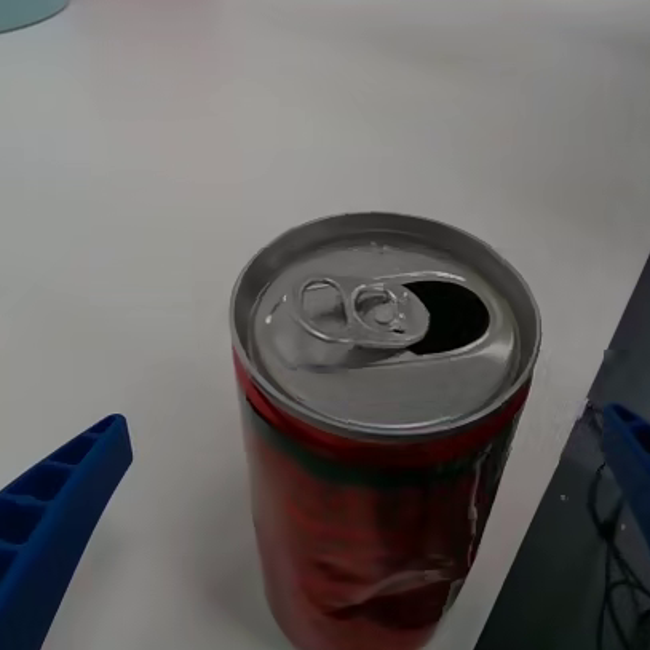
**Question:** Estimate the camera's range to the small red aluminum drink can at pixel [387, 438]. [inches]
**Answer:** 3.6 inches

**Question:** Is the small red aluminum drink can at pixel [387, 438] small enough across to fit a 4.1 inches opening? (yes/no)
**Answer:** yes

